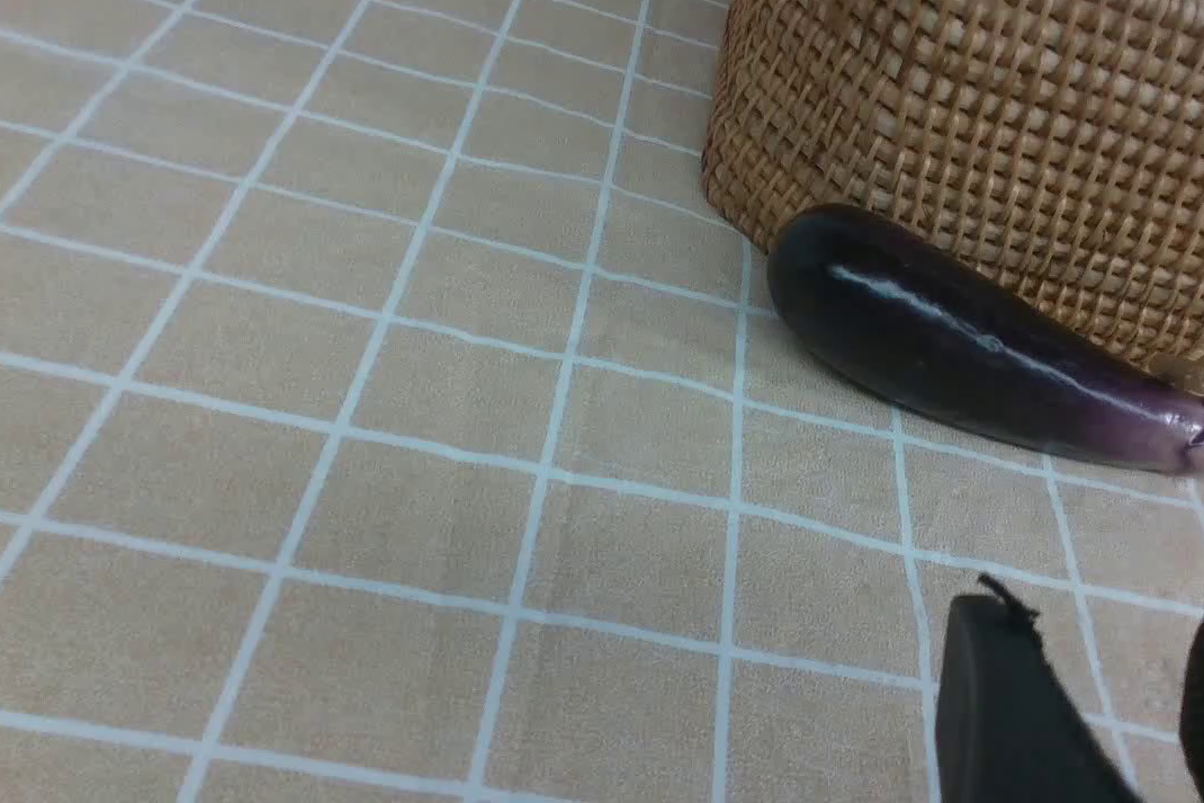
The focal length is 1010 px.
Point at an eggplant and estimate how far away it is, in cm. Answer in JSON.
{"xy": [904, 320], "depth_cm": 27.7}
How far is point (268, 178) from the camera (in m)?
0.297
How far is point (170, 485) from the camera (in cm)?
21.8
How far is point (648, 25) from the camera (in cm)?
43.8
